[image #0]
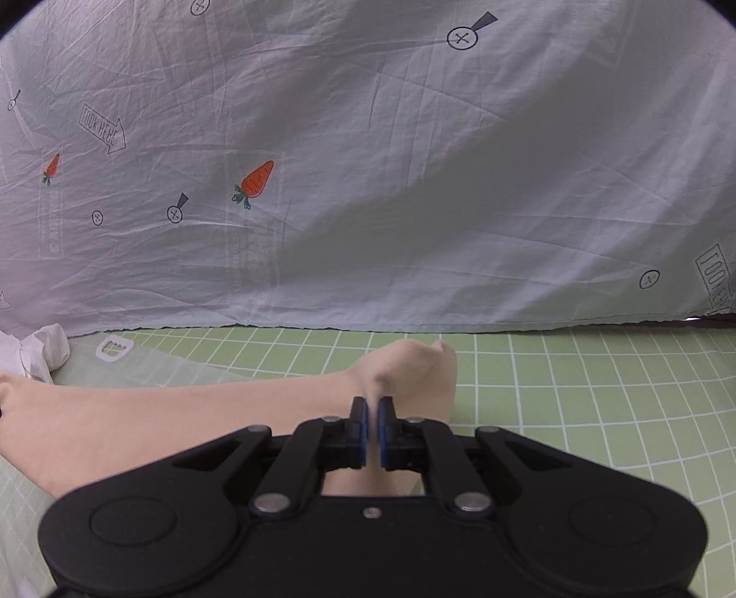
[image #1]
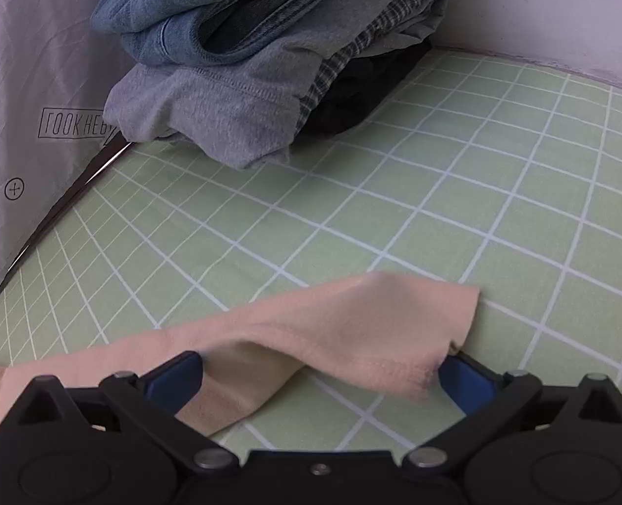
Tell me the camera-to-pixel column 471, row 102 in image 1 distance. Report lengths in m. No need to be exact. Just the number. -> 0.27
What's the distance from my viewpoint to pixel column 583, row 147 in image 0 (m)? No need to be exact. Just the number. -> 0.25
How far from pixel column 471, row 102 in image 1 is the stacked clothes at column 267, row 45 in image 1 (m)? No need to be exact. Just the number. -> 0.18
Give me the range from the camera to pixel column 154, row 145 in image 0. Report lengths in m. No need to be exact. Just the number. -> 0.35
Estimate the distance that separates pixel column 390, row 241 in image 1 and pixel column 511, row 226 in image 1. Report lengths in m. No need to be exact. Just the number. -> 0.07
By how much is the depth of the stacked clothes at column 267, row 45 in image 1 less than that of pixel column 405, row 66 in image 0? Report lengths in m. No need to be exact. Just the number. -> 0.07
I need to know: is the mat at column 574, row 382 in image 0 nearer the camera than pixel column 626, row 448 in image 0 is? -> no
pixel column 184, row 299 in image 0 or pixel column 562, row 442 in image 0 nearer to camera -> pixel column 562, row 442 in image 0
